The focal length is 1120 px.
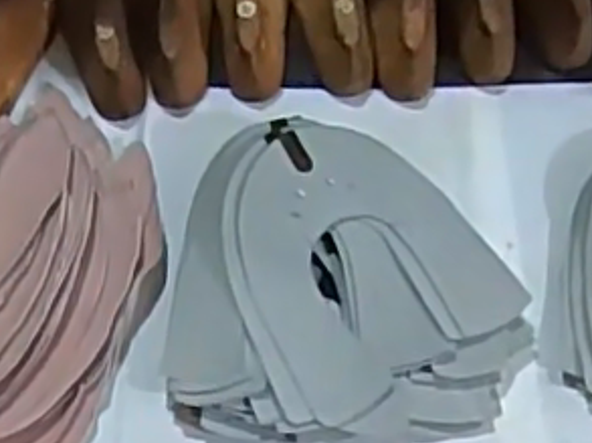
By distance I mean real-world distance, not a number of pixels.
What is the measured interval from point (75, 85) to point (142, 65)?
5.0cm

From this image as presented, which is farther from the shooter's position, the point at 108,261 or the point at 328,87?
the point at 328,87

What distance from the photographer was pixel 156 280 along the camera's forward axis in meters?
0.711

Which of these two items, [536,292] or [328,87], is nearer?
[536,292]

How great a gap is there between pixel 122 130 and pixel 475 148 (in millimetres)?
241

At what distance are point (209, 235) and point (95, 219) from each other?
74mm

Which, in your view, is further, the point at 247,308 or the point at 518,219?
the point at 518,219

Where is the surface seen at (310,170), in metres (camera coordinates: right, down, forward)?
(0.008, -0.030, 0.680)

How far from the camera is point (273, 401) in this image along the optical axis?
0.628m

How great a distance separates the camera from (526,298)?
0.671 metres

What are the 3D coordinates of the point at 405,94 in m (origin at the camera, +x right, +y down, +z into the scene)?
(0.075, -0.087, 0.774)

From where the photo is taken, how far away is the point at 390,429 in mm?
642

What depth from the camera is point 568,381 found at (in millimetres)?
670

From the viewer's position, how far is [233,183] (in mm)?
678

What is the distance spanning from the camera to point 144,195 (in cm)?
72.5

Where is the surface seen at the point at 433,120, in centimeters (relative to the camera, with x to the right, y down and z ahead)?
(9.4, -6.9, 77.5)

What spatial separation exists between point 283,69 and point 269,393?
0.266 meters

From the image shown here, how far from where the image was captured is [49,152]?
71.4cm

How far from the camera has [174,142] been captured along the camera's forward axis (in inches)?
30.01

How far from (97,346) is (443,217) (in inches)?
8.71

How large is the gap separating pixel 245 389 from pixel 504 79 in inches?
11.95
